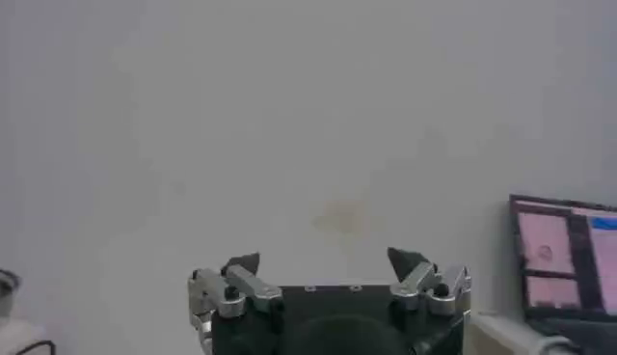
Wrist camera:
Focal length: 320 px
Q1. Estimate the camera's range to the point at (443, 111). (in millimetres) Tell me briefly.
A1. Along the camera's viewing axis, the point at (443, 111) is 690 millimetres out.

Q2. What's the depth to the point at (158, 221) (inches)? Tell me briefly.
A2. The point at (158, 221) sits 24.2 inches from the camera.

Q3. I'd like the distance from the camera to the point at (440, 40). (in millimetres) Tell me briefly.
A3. The point at (440, 40) lies at roughly 703 millimetres from the camera.

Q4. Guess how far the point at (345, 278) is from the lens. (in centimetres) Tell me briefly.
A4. Along the camera's viewing axis, the point at (345, 278) is 64.1 centimetres out.

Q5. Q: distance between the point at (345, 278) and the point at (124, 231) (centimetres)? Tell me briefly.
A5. The point at (124, 231) lies at a distance from the point at (345, 278) of about 43.8 centimetres.

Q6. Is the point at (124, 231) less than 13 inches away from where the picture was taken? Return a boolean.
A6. false

